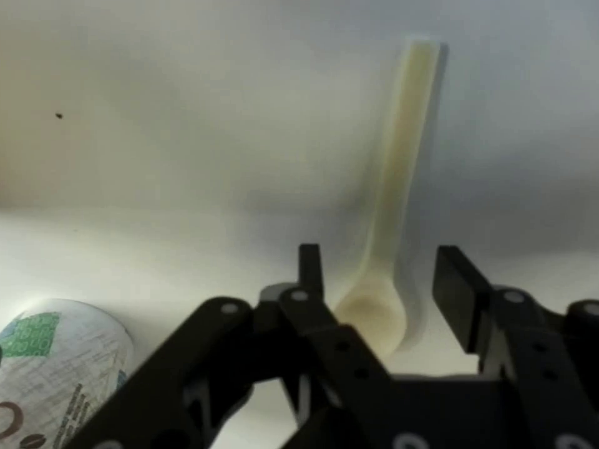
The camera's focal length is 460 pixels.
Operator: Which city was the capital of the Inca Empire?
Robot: Cusco was the capital of the Inca Empire.
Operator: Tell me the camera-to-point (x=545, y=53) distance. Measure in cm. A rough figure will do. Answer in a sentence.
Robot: Point (x=545, y=53) lies at roughly 15 centimeters from the camera.
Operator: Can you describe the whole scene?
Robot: A pale spoon with a long, straight handle rests on a plain whitish surface, its bowl end near a black gripper. In the lower left corner is part of a round white item printed with a green patch and brown designs. A small dark speck is also visible on the surface.
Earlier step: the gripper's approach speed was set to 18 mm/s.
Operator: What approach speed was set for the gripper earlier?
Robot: 18 mm/s
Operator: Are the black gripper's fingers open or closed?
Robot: Open
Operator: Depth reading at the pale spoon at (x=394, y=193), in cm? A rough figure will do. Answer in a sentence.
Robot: The pale spoon at (x=394, y=193) has a depth from the camera of 18 centimeters.
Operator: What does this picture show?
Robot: A pale spoon lies on a white surface near the black fingers of a gripper.
